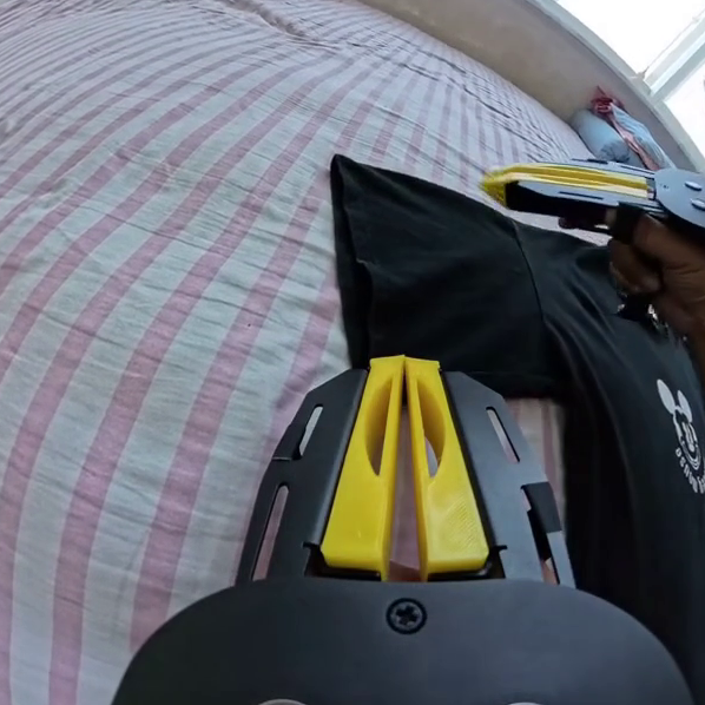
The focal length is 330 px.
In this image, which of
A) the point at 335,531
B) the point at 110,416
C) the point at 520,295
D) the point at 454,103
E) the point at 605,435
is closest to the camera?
the point at 335,531

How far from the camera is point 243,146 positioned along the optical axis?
0.23 m

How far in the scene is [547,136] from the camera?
26.08 inches

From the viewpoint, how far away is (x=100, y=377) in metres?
0.13

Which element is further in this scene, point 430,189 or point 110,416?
point 430,189

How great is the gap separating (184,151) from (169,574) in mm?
263

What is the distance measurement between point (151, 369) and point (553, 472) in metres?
0.25

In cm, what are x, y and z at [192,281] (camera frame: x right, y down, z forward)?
(-8.6, -3.8, 16.7)

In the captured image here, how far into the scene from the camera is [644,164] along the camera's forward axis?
0.82m

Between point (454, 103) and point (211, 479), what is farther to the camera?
point (454, 103)

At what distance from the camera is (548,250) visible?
0.33 meters

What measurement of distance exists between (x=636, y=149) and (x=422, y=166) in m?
1.22

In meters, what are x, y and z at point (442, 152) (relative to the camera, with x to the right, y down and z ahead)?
(0.105, -0.248, 0.359)

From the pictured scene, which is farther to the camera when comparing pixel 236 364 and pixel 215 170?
pixel 215 170

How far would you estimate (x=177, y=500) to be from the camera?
120 millimetres

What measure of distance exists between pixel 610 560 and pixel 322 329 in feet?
0.84

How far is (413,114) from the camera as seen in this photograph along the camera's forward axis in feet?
1.26

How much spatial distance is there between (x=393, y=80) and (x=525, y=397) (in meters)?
0.53

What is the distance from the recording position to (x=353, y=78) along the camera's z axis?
385 mm

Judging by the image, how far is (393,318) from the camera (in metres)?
0.21

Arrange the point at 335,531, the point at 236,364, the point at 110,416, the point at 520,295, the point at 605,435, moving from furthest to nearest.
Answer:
1. the point at 520,295
2. the point at 605,435
3. the point at 236,364
4. the point at 110,416
5. the point at 335,531

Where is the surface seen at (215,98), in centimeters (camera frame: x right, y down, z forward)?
(-13.8, -23.9, 25.1)

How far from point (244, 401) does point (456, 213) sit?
0.851 feet
